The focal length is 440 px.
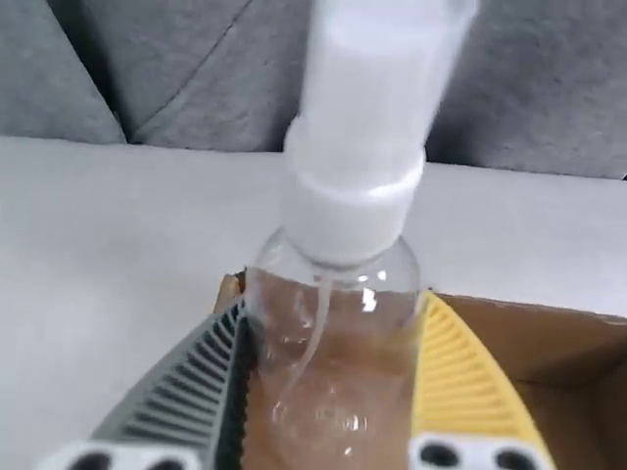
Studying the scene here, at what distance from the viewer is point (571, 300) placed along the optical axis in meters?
0.228

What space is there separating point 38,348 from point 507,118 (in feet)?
0.805

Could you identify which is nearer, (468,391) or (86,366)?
(468,391)

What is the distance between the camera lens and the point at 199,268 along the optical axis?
22.2 centimetres

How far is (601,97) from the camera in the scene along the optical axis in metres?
0.215

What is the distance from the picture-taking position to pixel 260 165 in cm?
27.6

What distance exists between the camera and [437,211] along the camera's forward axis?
263mm

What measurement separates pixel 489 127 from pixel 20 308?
0.805ft

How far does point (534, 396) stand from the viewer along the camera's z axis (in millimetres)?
184

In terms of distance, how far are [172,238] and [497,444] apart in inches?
7.56

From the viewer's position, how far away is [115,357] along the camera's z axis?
187 millimetres

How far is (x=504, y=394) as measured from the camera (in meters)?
0.089

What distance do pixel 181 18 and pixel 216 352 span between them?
15.9 cm

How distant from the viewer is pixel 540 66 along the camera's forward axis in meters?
0.202

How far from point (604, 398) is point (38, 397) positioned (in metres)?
0.222

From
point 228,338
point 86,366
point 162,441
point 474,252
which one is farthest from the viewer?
point 474,252

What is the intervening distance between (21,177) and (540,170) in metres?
0.302

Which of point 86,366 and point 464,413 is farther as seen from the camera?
point 86,366

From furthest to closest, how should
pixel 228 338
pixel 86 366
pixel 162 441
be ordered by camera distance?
pixel 86 366 → pixel 228 338 → pixel 162 441

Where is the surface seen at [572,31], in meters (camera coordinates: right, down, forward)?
(0.109, -0.087, 0.186)

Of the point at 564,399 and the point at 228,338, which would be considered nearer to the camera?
the point at 228,338

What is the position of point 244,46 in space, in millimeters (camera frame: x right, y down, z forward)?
(-33, -90, 209)

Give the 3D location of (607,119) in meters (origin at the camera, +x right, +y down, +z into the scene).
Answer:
(0.151, -0.060, 0.228)
